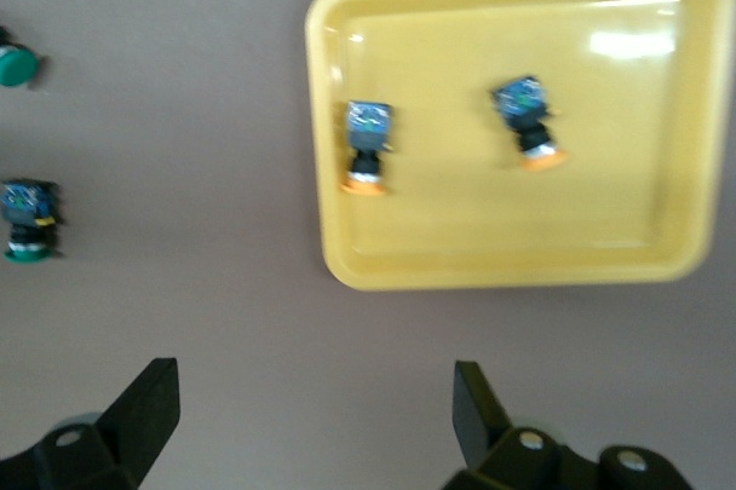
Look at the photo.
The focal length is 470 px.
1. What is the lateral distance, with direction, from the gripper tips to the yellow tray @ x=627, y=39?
right: 25 cm
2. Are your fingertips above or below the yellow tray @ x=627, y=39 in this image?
below
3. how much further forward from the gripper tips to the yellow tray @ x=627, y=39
25 cm
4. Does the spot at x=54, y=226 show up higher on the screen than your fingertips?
yes
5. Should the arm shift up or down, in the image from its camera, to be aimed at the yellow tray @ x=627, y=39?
up
